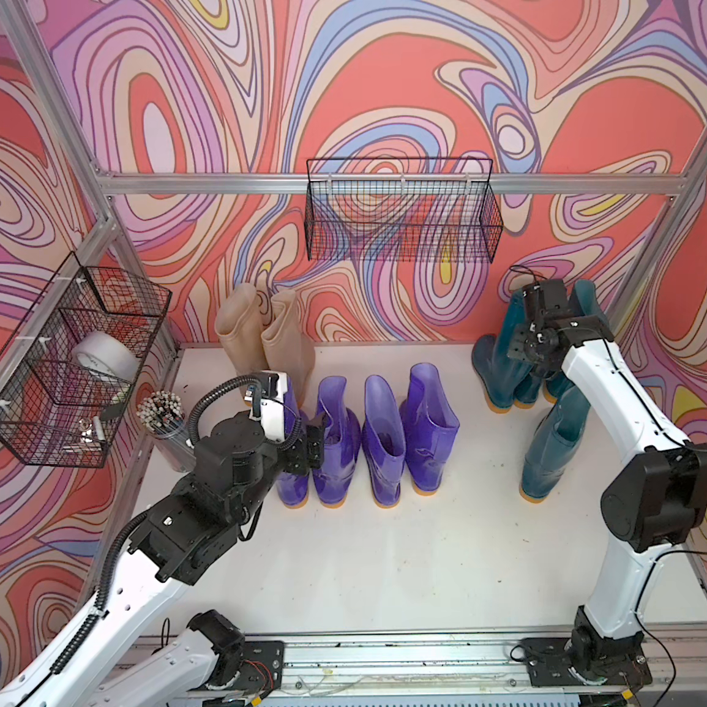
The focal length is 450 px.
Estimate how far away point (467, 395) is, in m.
1.114
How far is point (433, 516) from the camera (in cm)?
92.4
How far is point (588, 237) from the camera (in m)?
1.029
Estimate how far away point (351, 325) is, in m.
1.231
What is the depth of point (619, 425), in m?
0.549
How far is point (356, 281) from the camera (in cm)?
112.7
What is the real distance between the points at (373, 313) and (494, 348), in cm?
33.7
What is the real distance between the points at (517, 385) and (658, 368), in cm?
34.0
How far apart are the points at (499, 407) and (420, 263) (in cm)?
39.3
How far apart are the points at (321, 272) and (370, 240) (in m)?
0.144
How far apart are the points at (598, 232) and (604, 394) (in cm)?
61.9
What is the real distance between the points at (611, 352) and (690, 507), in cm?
20.2
